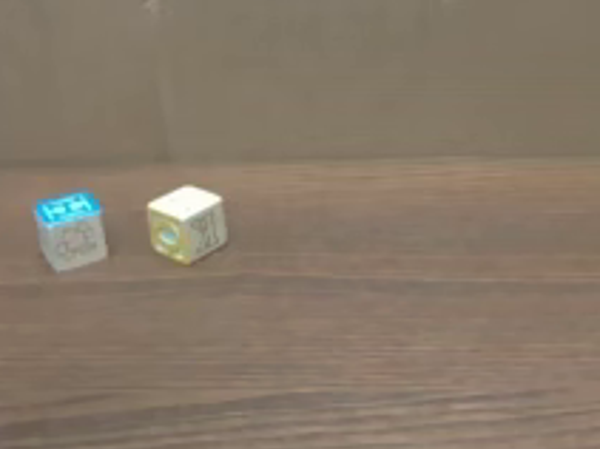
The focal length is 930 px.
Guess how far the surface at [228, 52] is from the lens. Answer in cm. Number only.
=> 62
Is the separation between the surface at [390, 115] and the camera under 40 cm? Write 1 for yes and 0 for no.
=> 0
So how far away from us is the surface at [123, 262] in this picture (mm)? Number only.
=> 529
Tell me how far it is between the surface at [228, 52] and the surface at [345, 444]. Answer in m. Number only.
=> 0.32
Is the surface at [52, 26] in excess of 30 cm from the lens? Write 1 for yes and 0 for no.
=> 1
